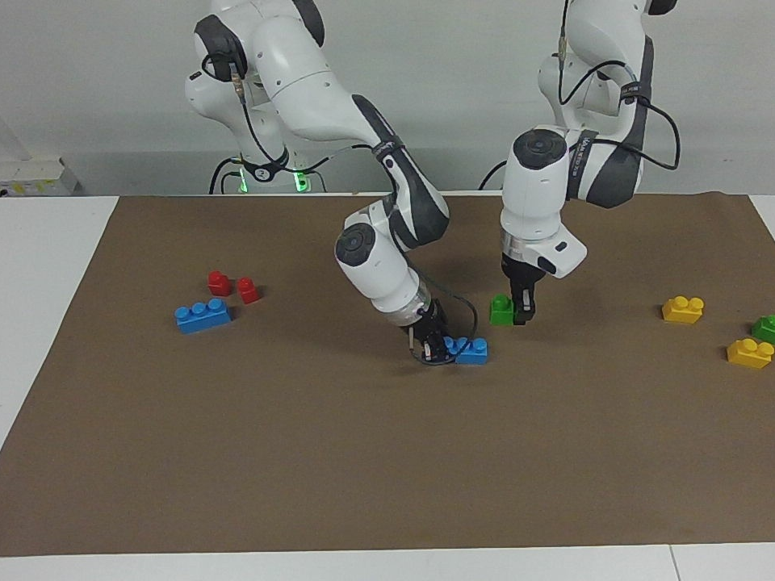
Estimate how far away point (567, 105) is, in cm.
119.1
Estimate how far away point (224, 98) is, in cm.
108.3
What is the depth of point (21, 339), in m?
0.98
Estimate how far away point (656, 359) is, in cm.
98.3
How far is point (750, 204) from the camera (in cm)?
124.9
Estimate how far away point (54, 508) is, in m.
0.81
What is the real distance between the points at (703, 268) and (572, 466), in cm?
58.0
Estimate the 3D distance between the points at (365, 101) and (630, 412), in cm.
71.7
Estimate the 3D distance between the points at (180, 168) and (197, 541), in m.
1.56
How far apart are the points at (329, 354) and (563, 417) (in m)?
0.46
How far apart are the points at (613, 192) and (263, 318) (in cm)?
70.9
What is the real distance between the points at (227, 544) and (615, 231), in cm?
101.8
